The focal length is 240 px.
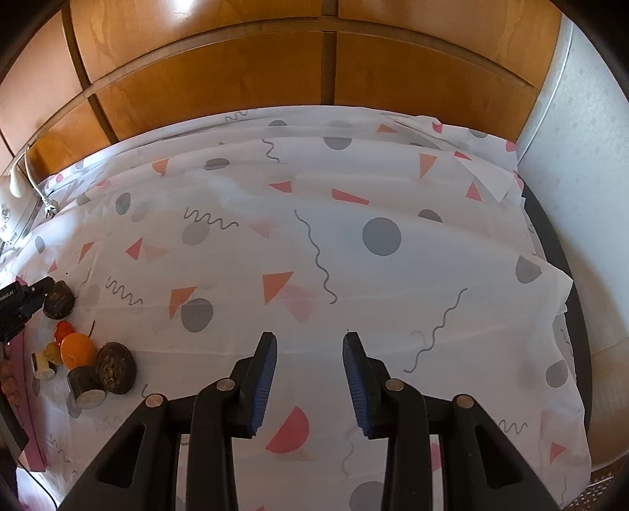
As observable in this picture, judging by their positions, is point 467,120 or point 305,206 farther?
point 467,120

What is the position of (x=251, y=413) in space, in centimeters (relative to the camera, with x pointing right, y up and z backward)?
(-1.9, -4.4, -6.7)

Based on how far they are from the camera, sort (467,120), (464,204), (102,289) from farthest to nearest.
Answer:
(467,120), (464,204), (102,289)

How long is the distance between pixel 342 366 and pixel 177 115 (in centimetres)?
40.6

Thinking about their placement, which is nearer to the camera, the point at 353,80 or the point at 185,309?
the point at 185,309

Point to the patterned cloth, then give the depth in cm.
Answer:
(354, 256), 19.5 cm

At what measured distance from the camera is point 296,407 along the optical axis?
0.15 meters

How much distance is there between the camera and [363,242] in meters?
0.19

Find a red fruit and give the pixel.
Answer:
(64, 330)

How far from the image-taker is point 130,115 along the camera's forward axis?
248 mm

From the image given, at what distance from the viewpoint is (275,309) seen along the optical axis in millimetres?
183

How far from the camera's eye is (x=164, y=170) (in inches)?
8.96

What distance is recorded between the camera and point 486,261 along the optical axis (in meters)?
0.16

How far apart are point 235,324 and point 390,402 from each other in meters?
0.14

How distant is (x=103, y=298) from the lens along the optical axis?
186 millimetres

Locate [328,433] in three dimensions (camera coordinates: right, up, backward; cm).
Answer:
(1.3, -10.9, -14.1)

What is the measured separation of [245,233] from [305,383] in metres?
0.14

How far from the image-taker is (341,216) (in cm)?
18.8

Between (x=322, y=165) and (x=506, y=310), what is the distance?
0.747ft
